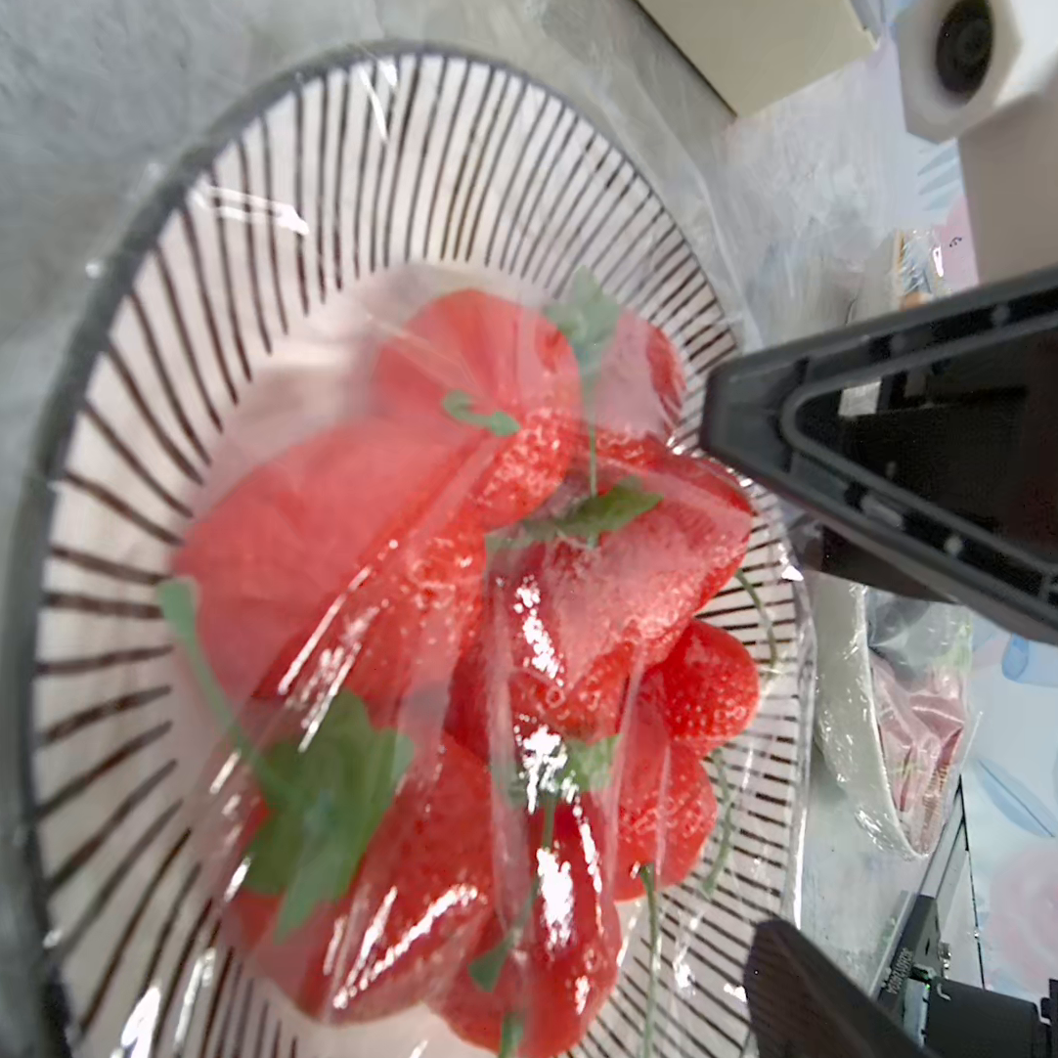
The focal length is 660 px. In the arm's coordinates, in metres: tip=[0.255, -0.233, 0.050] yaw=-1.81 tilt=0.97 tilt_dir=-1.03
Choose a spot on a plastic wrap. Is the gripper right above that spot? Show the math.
Plastic wrap: at (410, 645)
Going straight down, the gripper lands at: (478, 944)
Offset right in the picture ~ -0.013 m
Offset up in the picture ~ 0.040 m
Picture right, in the arm's axes = (cos(yaw), sin(yaw)) = (cos(-1.81), sin(-1.81)) = (-0.237, -0.972)
Picture up, in the arm's axes = (-sin(yaw), cos(yaw)) = (0.972, -0.237)
Move = offset right * picture right + offset up * picture up = -0.013 * (-0.237, -0.972) + 0.040 * (0.972, -0.237) = (0.042, 0.003) m
Goal = tip + move = (0.255, -0.233) + (0.042, 0.003) = (0.297, -0.230) m
Length of the move = sqrt(0.042**2 + 0.003**2) = 0.042 m
Lined up (within 0.02 m)? 0.042 >= 0.02, so no
